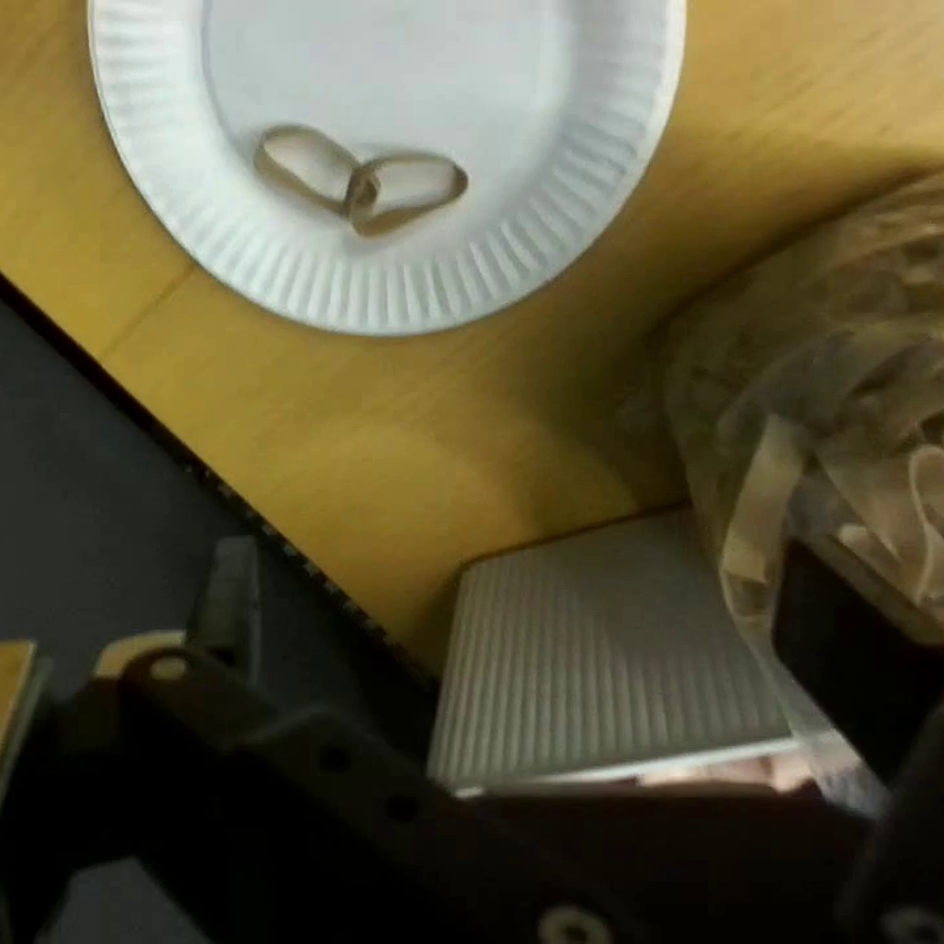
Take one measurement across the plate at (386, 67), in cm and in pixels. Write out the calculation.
Physical size ≈ 21.2 cm
Edges: (126, 168), (645, 168)
Size in pixels = 645 - 126 = 519 px
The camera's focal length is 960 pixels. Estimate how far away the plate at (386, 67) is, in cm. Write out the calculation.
Distance = focal length × physical size / size in pixels = 960 × 21.2 / 519 = 39.2 cm
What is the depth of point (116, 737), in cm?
11.1
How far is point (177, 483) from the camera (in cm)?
51.8
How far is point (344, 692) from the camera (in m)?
0.55
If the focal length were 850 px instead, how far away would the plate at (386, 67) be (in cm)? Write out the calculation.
Distance = focal length × physical size / size in pixels = 850 × 21.2 / 519 = 34.7 cm
